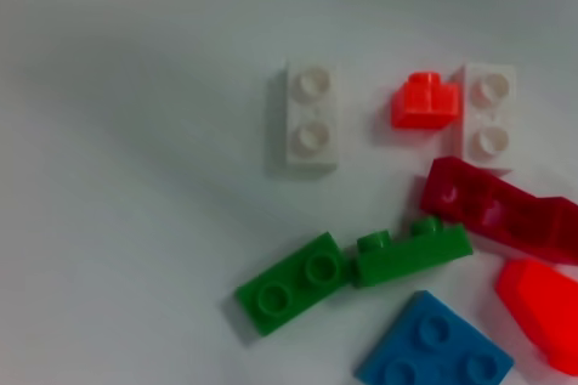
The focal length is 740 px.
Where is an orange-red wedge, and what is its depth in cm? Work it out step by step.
Pixel: (564, 315)
Endpoints: (538, 350), (573, 280)
Apparent size = √((573 − 538)² + (350 − 280)²) = 78 px
Actual size ≈ 2.3 cm
Distance from the camera = focal length × actual size / apparent size = 740 × 2.3 / 78 = 21.8 cm
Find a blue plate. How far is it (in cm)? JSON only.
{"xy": [434, 371], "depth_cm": 20.1}
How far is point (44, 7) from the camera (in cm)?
22.0
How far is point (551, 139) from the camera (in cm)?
22.1
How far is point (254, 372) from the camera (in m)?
0.207
